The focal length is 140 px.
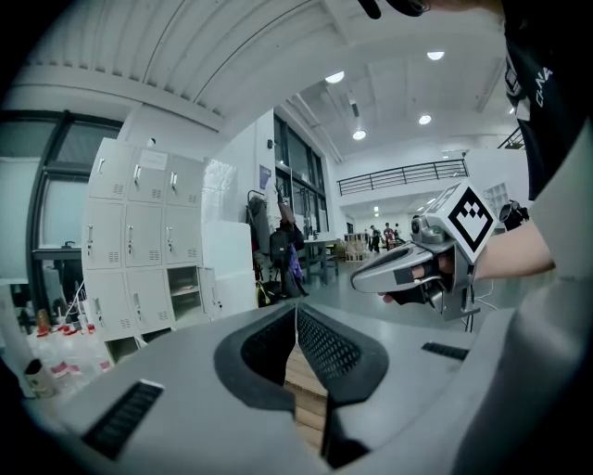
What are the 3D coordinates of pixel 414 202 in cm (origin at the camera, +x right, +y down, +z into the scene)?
(581.8, -160.3, 561.7)

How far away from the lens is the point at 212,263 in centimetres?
111.6

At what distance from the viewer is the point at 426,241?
145mm

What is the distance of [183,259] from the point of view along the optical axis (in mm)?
952

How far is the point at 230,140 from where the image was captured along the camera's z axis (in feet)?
6.22

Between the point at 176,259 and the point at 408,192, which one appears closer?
the point at 176,259

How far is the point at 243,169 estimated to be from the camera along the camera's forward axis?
6.897ft

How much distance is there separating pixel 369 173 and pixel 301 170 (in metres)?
3.74

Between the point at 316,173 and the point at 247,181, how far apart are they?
4.10 m

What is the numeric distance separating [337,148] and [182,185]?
7216 mm

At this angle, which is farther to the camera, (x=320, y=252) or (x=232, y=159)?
(x=320, y=252)

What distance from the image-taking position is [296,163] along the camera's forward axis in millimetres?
4322

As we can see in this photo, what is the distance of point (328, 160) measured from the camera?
615.0cm

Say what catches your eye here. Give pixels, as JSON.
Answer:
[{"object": "lockers", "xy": [139, 250]}]

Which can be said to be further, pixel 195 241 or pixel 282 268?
pixel 282 268

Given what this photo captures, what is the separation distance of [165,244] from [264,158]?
235.7cm

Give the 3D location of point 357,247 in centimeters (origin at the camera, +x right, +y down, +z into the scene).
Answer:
(198.0, 39.0, 434.3)

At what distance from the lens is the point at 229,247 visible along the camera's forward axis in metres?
1.27
